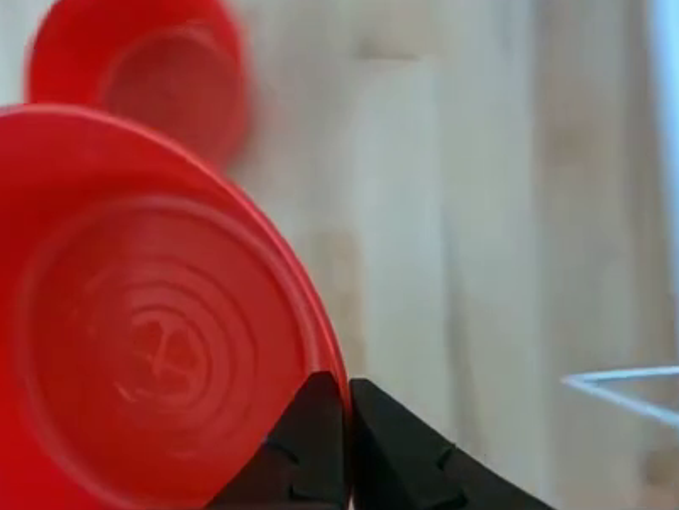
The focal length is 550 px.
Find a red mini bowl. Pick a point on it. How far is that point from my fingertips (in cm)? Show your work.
Where the fingertips would meet: pixel (350, 400), depth ≈ 11.0 cm
Red mini bowl: pixel (138, 56), depth ≈ 31.4 cm
Forward = object depth − fingertip depth = 31.4 − 11.0 = 20.4 cm
Right of the fingertips ≈ -10.3 cm
Down from the fingertips ≈ -16.2 cm
Total distance = √(forward² + right² + down²) = √(20.4² + (-10.3)² + (-16.2)²) = 28.0 cm
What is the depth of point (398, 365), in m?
0.291
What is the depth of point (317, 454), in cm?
7.2
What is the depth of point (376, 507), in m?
0.079
